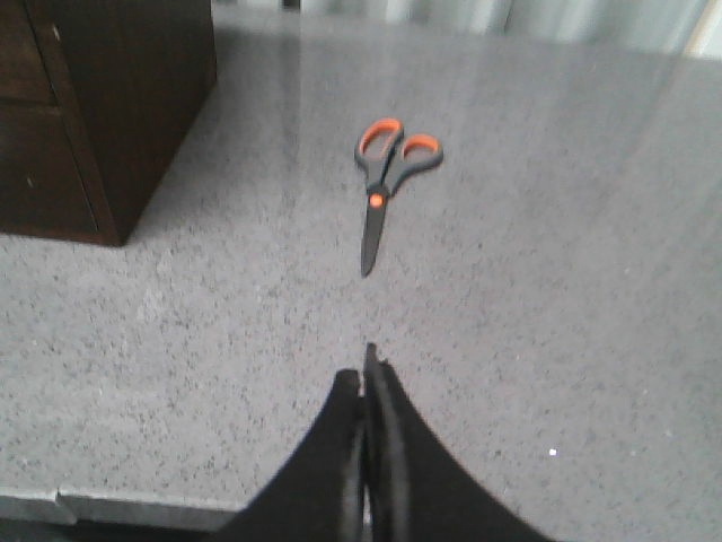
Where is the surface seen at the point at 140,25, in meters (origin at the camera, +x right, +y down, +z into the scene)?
(-0.146, -0.156, 0.376)

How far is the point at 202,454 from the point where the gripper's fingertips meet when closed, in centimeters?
21.9

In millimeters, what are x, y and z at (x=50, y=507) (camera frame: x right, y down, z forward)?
(-160, 130, 291)

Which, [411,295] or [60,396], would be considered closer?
[60,396]

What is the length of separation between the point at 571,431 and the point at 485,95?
38.9 cm

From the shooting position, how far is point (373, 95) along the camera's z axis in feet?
1.906

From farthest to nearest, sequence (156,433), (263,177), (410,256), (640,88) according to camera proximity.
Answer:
(640,88), (263,177), (410,256), (156,433)

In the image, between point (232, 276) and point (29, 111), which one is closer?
point (29, 111)

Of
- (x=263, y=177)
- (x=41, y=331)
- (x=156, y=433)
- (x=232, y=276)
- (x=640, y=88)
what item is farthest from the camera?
(x=640, y=88)

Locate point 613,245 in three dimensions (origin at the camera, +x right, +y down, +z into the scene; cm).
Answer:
(20.7, -1.0, 45.3)

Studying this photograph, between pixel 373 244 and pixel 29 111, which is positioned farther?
pixel 373 244

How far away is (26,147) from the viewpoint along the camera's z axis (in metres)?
0.335

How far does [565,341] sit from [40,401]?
328mm

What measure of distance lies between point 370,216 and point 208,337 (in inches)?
6.36

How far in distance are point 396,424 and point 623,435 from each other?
0.302 meters

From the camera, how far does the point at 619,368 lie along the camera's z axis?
1.210 feet

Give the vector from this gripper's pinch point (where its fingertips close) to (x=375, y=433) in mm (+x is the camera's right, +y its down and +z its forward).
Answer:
(0, -4, -28)

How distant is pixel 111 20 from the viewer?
1.101 feet

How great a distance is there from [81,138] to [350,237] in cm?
19.4

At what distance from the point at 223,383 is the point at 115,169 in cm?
15.9

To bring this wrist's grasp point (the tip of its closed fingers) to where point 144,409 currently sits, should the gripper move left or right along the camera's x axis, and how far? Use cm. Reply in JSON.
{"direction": "left", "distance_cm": 12.4}

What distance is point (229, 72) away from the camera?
0.582 metres

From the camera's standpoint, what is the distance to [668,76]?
676 mm

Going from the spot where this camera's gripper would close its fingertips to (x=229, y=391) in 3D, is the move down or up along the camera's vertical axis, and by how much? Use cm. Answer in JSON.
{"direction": "down", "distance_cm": 4.7}

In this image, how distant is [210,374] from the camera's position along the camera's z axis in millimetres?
338

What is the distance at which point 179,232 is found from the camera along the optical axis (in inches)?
16.35

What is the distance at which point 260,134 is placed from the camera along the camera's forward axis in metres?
0.512
